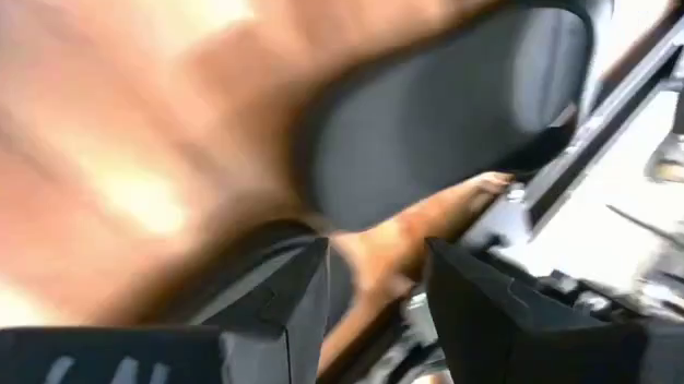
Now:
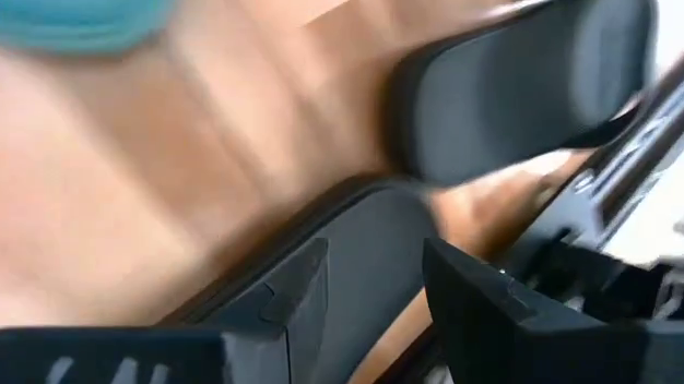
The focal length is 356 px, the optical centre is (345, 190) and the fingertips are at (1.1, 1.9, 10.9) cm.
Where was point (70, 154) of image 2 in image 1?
out of view
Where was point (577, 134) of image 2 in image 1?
[514, 146]
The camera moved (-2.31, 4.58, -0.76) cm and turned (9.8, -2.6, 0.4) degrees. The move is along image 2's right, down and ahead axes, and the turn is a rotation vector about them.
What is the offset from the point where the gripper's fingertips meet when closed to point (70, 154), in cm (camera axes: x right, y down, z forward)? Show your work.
Match in image 1: out of view, so can't triangulate
Estimated depth ≈ 13.1 cm
Right of the camera ≈ -10.3 cm
Down from the camera ≈ -1.4 cm
Offset = (right, down, depth) - fingertips = (-10.3, -1.4, 13.1) - (1.1, 1.9, 10.9) = (-11.4, -3.3, 2.2) cm
Between the fingers? no
